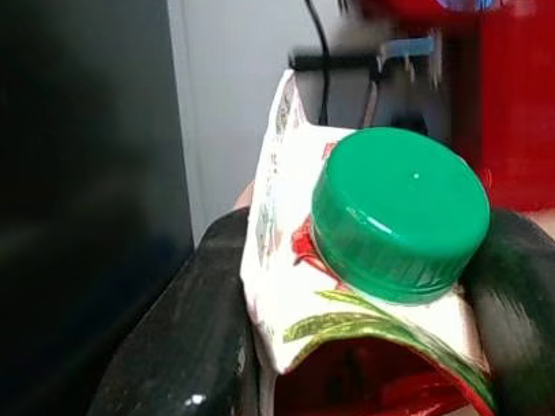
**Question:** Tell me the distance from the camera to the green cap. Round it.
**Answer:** It's about 0.08 m away.

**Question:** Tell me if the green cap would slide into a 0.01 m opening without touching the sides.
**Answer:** no

